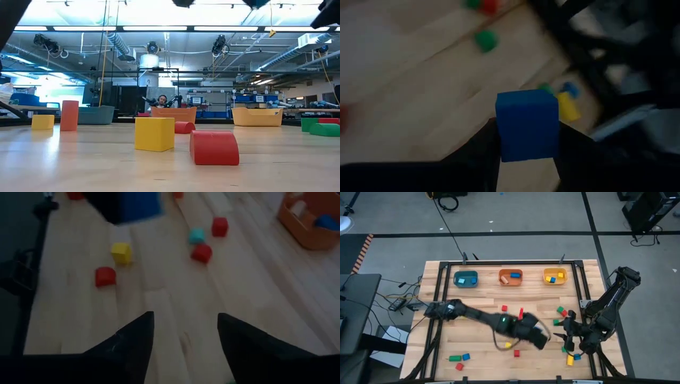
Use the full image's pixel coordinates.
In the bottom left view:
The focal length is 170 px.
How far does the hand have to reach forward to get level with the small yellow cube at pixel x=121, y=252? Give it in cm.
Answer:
24.3
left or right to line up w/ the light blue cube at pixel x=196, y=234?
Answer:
right
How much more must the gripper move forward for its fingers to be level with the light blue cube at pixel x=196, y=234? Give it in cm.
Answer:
29.8
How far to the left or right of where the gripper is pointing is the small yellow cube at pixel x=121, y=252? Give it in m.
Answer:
0.108 to the left
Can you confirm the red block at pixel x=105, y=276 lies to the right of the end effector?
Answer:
no
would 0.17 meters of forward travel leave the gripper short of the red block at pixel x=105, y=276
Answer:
yes
